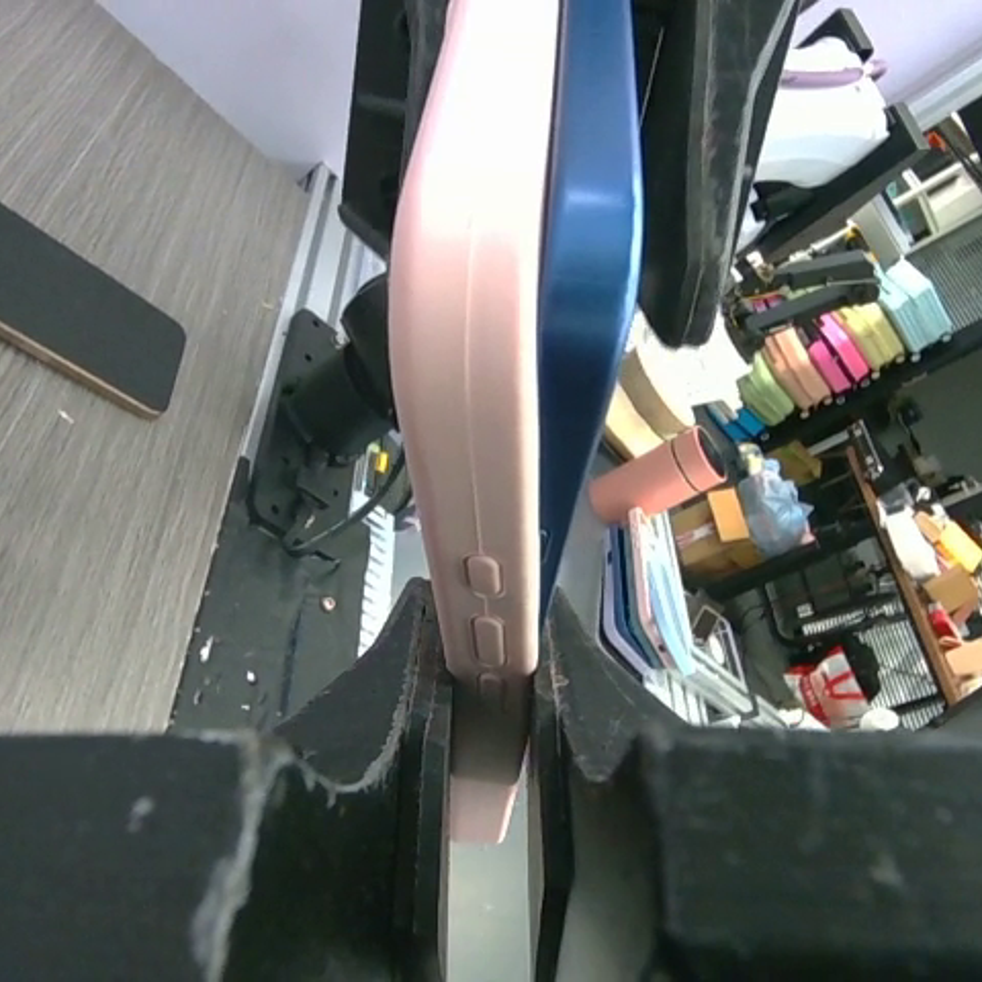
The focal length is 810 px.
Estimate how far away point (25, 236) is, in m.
0.419
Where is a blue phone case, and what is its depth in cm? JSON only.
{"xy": [600, 266], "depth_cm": 7.4}
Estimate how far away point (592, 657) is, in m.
0.101
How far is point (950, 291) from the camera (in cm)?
433.2
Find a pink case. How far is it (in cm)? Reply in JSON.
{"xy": [469, 226], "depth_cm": 6.3}
